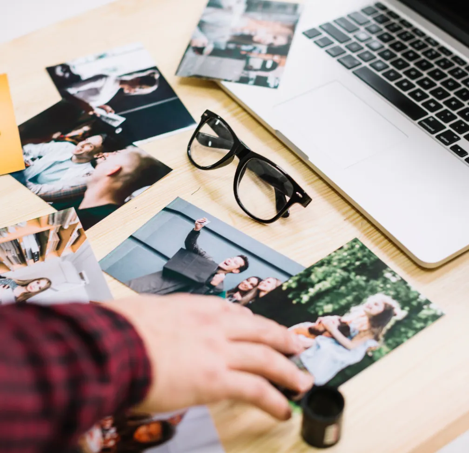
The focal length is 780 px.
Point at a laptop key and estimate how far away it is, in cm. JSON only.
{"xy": [391, 93], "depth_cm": 83.0}
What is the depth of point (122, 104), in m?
0.866
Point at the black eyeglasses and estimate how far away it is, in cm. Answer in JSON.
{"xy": [250, 171], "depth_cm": 78.5}
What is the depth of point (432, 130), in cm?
79.3
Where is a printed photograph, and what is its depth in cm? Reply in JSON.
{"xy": [196, 259], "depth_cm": 71.7}
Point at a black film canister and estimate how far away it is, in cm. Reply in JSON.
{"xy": [322, 416], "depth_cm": 60.1}
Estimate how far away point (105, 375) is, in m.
0.556
